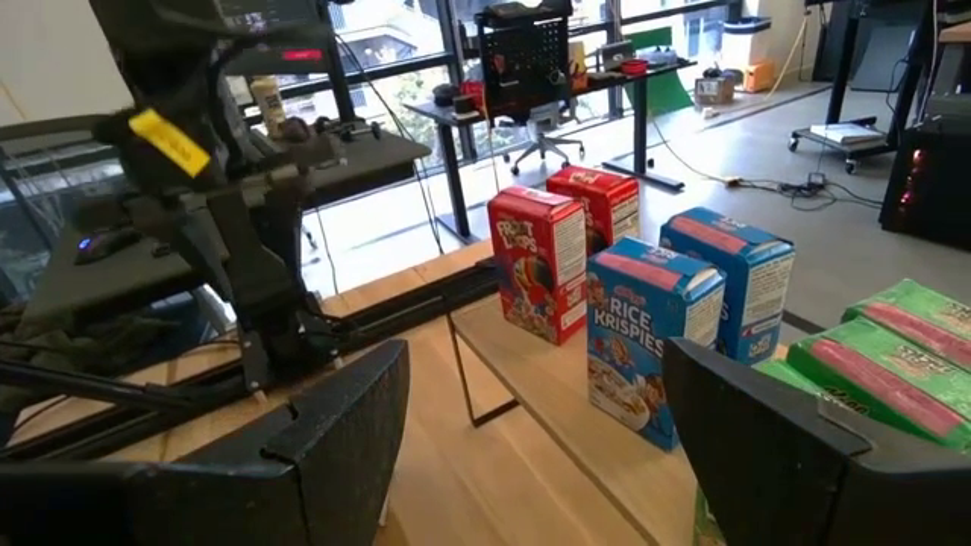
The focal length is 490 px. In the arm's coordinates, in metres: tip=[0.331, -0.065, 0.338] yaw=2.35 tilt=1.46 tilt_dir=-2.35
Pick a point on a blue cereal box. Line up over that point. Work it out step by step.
Blue cereal box: at (656, 288)
Spot straight below the gripper: below the image
Offset right in the image ~ 0.069 m
Offset up in the image ~ 0.152 m
Image right, in the arm's axes = (cos(yaw), sin(yaw)) = (cos(2.35), sin(2.35)) = (-0.703, 0.711)
Image up, in the arm's axes = (-sin(yaw), cos(yaw)) = (-0.711, -0.703)
Move = offset right * image right + offset up * image up = 0.069 * (-0.703, 0.711) + 0.152 * (-0.711, -0.703) = (-0.157, -0.058) m
Target = tip + move = (0.331, -0.065) + (-0.157, -0.058) = (0.174, -0.123) m
Distance to move = sqrt((-0.157)**2 + (-0.058)**2) = 0.167 m
Already lined up (within 0.02 m)? 0.167 >= 0.02, so no
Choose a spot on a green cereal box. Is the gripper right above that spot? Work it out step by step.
Green cereal box: at (905, 387)
Spot straight below the gripper: below the image
Offset right in the image ~ 0.136 m
Offset up in the image ~ 0.057 m
Image right, in the arm's axes = (cos(yaw), sin(yaw)) = (cos(2.35), sin(2.35)) = (-0.703, 0.711)
Image up, in the arm's axes = (-sin(yaw), cos(yaw)) = (-0.711, -0.703)
Move = offset right * image right + offset up * image up = 0.136 * (-0.703, 0.711) + 0.057 * (-0.711, -0.703) = (-0.136, 0.057) m
Target = tip + move = (0.331, -0.065) + (-0.136, 0.057) = (0.195, -0.008) m
Distance to move = sqrt((-0.136)**2 + 0.057**2) = 0.147 m
Lined up (within 0.02 m)? 0.147 >= 0.02, so no
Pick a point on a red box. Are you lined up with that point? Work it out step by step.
Red box: at (534, 217)
Spot straight below the gripper: below the image
Offset right in the image ~ 0.010 m
Offset up in the image ~ 0.275 m
Image right, in the arm's axes = (cos(yaw), sin(yaw)) = (cos(2.35), sin(2.35)) = (-0.703, 0.711)
Image up, in the arm's axes = (-sin(yaw), cos(yaw)) = (-0.711, -0.703)
Move = offset right * image right + offset up * image up = 0.010 * (-0.703, 0.711) + 0.275 * (-0.711, -0.703) = (-0.203, -0.186) m
Target = tip + move = (0.331, -0.065) + (-0.203, -0.186) = (0.128, -0.251) m
Distance to move = sqrt((-0.203)**2 + (-0.186)**2) = 0.275 m
Lined up (within 0.02 m)? 0.275 >= 0.02, so no
